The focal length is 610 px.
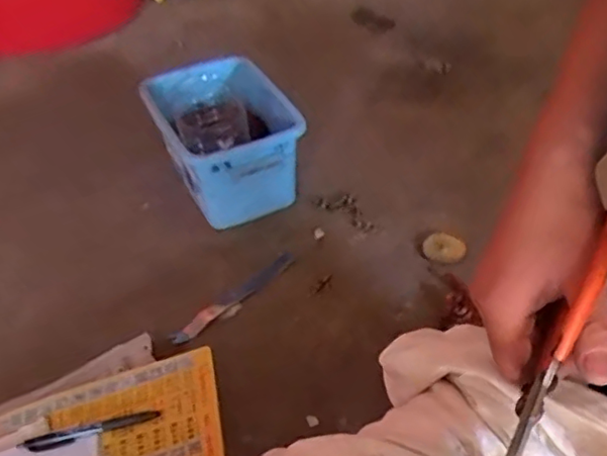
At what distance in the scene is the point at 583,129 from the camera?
330mm

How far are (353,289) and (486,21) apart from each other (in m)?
0.976

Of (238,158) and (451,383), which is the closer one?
(451,383)

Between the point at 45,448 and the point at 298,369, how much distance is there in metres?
0.311

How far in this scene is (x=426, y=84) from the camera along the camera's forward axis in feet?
4.248

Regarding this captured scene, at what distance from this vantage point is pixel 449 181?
1.038m

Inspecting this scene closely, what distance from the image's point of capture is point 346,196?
102.4 centimetres

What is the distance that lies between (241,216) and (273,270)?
0.358 ft

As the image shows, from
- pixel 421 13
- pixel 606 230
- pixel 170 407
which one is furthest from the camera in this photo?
pixel 421 13

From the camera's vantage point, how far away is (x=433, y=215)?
1008 millimetres

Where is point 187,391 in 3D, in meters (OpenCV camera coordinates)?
(-0.117, 0.166, 0.624)

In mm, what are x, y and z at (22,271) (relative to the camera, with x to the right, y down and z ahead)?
(-375, 60, 860)

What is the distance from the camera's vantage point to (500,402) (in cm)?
34.5

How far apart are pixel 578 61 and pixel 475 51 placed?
1.125 metres

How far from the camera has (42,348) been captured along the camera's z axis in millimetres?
865

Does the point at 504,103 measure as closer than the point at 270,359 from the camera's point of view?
No

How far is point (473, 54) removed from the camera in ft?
4.555

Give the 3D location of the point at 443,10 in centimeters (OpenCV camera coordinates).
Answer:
(35.5, -54.6, 155.5)

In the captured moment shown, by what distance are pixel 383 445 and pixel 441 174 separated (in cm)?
76.0

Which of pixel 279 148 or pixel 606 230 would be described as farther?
pixel 279 148

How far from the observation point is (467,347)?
379mm

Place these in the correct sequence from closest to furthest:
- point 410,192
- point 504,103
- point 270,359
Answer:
point 270,359 < point 410,192 < point 504,103

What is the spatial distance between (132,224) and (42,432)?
40.7 cm
